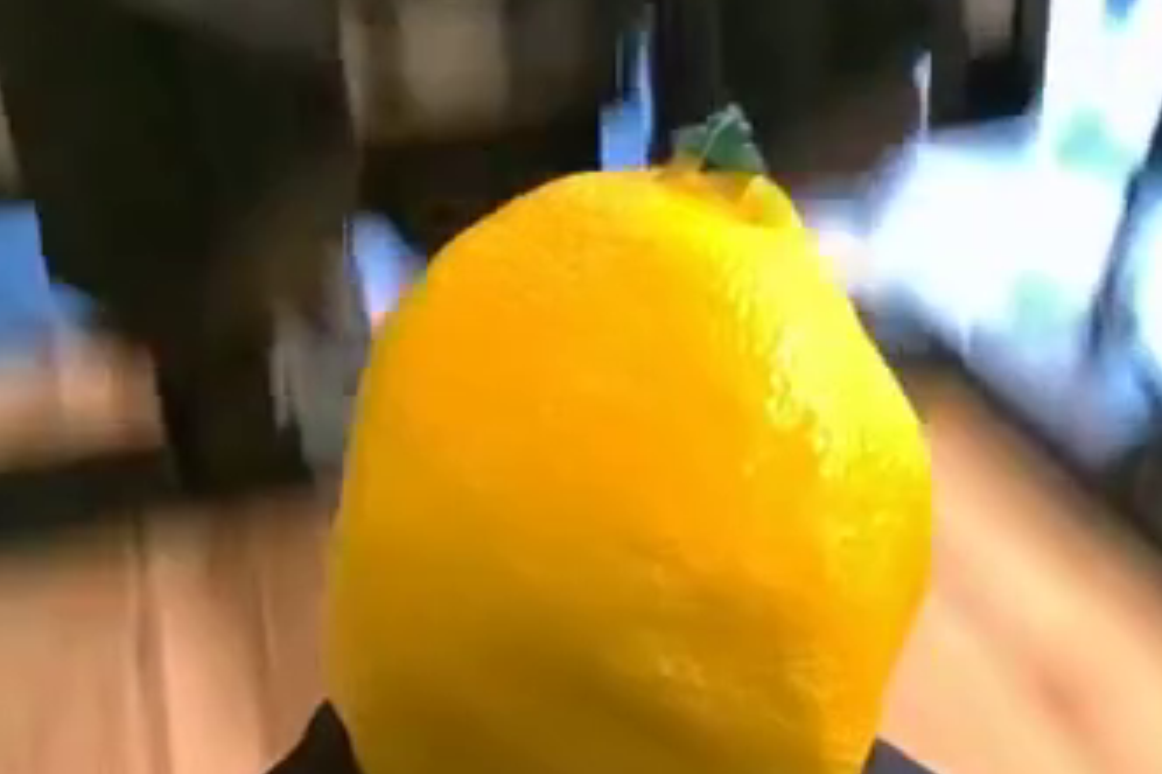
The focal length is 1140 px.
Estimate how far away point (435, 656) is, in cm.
8.0
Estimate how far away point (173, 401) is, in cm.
51.4
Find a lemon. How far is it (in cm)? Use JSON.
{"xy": [628, 562], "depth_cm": 7.4}
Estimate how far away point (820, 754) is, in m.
0.079
